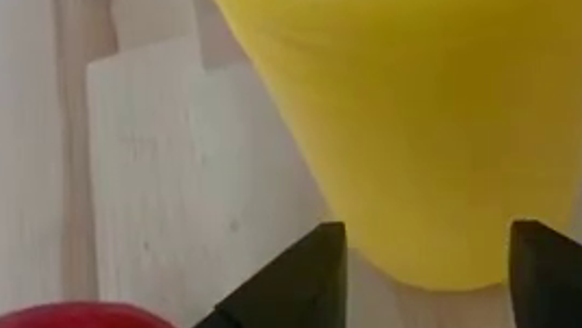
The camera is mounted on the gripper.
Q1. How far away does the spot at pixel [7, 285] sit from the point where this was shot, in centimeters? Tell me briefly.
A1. From the viewpoint of this photo, the spot at pixel [7, 285] is 23 centimeters away.

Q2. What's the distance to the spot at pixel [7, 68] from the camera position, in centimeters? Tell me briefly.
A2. From where the picture was taken, the spot at pixel [7, 68] is about 28 centimeters away.

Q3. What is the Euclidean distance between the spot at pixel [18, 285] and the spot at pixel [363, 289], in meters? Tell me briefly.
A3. From the spot at pixel [18, 285] to the spot at pixel [363, 289] it is 0.11 meters.

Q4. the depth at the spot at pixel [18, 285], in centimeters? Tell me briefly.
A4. The estimated depth of the spot at pixel [18, 285] from the camera is 23 centimeters.

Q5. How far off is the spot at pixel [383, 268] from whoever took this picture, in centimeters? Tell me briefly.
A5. The depth of the spot at pixel [383, 268] is 20 centimeters.

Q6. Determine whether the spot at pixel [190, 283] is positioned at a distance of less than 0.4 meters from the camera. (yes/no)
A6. Yes

